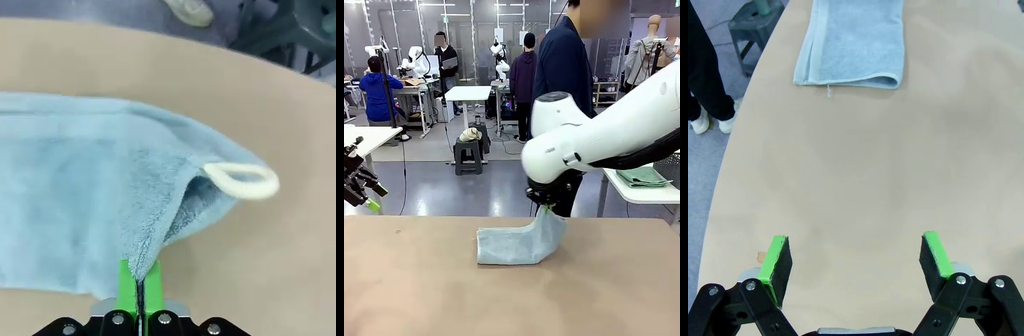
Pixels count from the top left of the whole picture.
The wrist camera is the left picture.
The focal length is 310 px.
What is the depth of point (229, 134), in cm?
28.5
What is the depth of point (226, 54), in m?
0.27
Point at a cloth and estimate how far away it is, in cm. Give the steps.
Position in the image: (37, 209)
Edge pixels: (86, 293), (100, 98)
Size in the image = √((100 − 86)² + (293 − 98)²) = 196 px
Real size ≈ 18.4 cm
Depth = focal length × real size ÷ size in the image = 310 × 18.4 ÷ 196 = 29.1 cm
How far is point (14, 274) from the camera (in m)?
0.28
